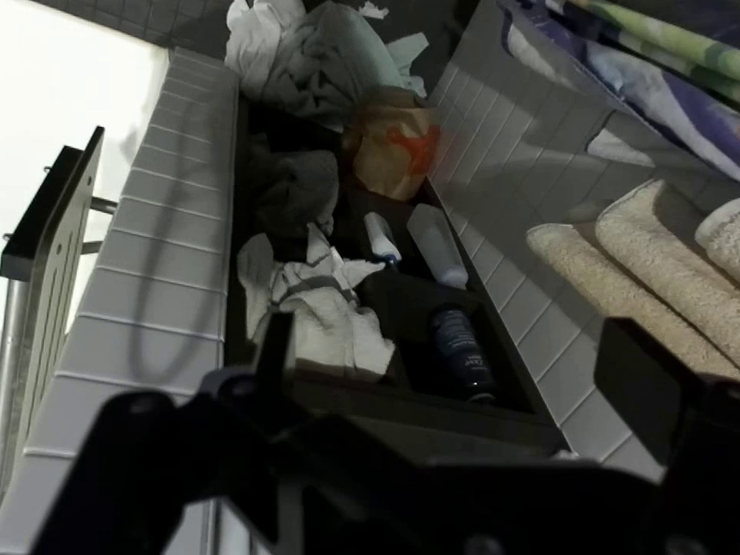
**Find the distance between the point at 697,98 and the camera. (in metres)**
Approx. 0.541 metres

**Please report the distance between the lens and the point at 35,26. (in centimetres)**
Approx. 119.1 centimetres

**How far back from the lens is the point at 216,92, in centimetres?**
Approx. 110.4 centimetres

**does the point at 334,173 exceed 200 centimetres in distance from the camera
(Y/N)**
N

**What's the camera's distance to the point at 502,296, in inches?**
Approx. 37.9 inches

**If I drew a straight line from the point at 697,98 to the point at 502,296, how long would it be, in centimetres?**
Approx. 47.3 centimetres

